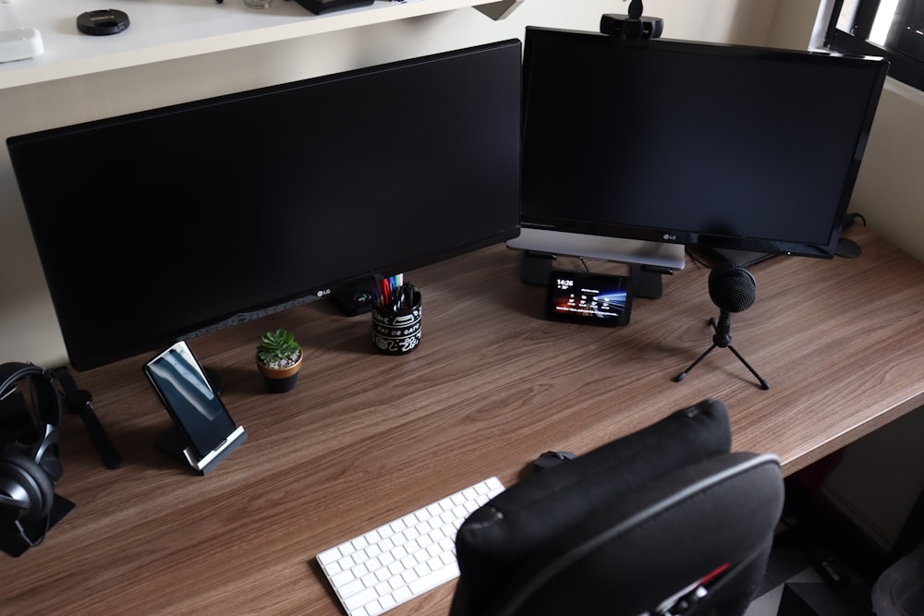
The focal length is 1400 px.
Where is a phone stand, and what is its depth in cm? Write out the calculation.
Pixel: (190, 458)
Edges: (158, 448), (246, 440)
Size in pixels = √((246 − 158)² + (448 − 440)²) = 88 px
Real size ≈ 11.2 cm
Depth = focal length × real size / size in pixels = 1400 × 11.2 / 88 = 178.2 cm
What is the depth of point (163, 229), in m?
1.698
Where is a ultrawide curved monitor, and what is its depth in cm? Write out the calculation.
Pixel: (270, 195)
Edges: (41, 258), (517, 128)
Size in pixels = √((517 − 41)² + (258 − 128)²) = 493 px
Real size ≈ 61.8 cm
Depth = focal length × real size / size in pixels = 1400 × 61.8 / 493 = 175.5 cm
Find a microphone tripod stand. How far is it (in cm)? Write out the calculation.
Pixel: (723, 343)
Edges: (709, 323), (768, 389)
Size in pixels = √((768 − 709)² + (389 − 323)²) = 89 px
Real size ≈ 12.2 cm
Depth = focal length × real size / size in pixels = 1400 × 12.2 / 89 = 191.9 cm
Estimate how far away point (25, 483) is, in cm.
155.7
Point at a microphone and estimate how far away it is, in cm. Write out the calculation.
Pixel: (728, 302)
Edges: (685, 378), (734, 264)
Size in pixels = √((734 − 685)² + (378 − 264)²) = 124 px
Real size ≈ 16.9 cm
Depth = focal length × real size / size in pixels = 1400 × 16.9 / 124 = 190.8 cm
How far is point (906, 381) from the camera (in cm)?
191.4
